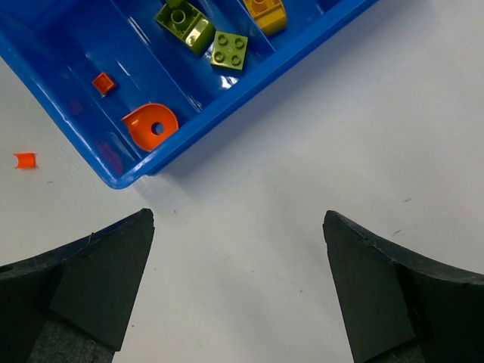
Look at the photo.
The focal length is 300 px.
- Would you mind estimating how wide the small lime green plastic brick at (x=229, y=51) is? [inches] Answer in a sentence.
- My estimate is 1.2 inches.
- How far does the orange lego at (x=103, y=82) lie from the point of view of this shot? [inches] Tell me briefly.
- 11.7 inches, roughly.
